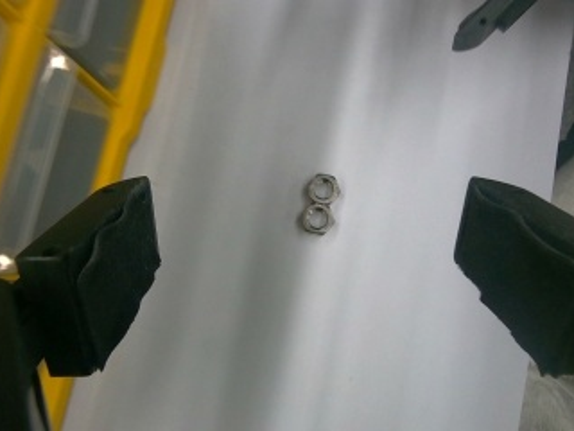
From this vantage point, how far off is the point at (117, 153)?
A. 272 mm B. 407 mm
A
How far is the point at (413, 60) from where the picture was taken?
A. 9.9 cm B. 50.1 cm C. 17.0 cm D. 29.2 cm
D
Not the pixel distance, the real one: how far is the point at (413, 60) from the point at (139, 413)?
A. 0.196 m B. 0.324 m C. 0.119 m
B
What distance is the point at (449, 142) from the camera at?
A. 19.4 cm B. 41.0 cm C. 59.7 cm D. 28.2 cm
D
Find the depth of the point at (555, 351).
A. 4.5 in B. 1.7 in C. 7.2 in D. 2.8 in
D
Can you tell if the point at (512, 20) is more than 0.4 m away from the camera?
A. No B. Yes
A
